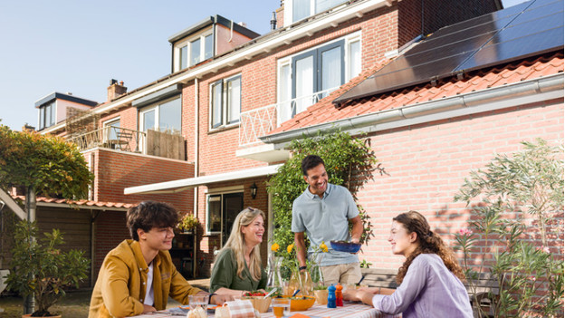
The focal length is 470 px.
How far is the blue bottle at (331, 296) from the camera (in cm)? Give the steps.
Opposite edges: (331, 285), (331, 308)
Physical span ≈ 14.8 cm
Apparent span = 308 - 285 = 23 px
Depth = focal length * physical span / apparent span = 470 * 14.8 / 23 = 302.4 cm
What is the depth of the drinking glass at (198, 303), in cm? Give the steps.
Opposite edges: (188, 302), (208, 302)
Physical span ≈ 10.4 cm
Apparent span = 208 - 188 = 20 px
Depth = focal length * physical span / apparent span = 470 * 10.4 / 20 = 244.4 cm
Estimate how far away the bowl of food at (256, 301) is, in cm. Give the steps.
Opposite edges: (246, 292), (268, 309)
Physical span ≈ 16.3 cm
Apparent span = sqrt((268 - 246)^2 + (309 - 292)^2) = 28 px
Depth = focal length * physical span / apparent span = 470 * 16.3 / 28 = 273.6 cm
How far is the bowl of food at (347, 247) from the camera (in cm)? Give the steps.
Opposite edges: (330, 243), (360, 248)
Physical span ≈ 23.8 cm
Apparent span = sqrt((360 - 330)^2 + (248 - 243)^2) = 30 px
Depth = focal length * physical span / apparent span = 470 * 23.8 / 30 = 372.9 cm
